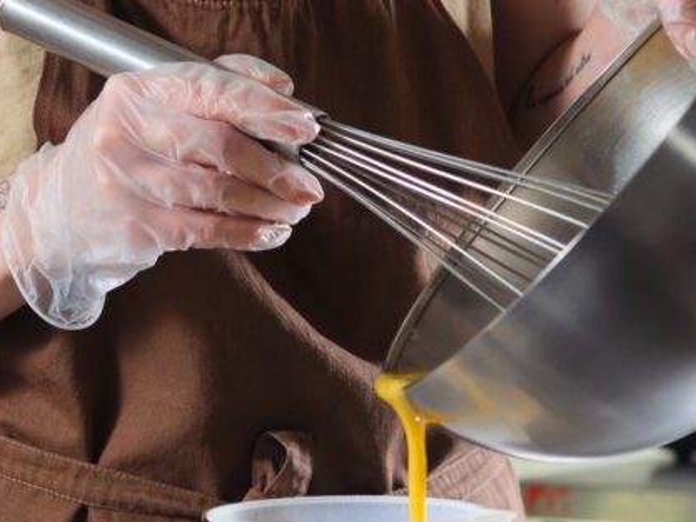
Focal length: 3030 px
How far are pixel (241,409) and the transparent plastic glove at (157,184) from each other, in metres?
around 0.21 m
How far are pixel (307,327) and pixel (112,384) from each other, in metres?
around 0.11 m
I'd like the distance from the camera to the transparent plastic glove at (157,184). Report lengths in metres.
around 1.46 m
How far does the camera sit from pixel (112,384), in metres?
around 1.65 m
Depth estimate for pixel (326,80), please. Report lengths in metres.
around 1.69 m
